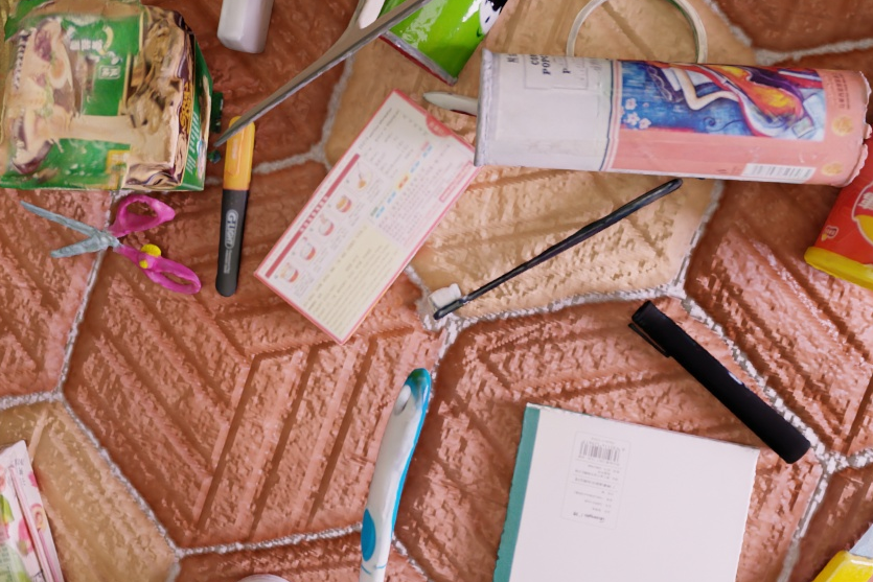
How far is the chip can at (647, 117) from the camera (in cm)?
56.4
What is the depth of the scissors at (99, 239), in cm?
63.8
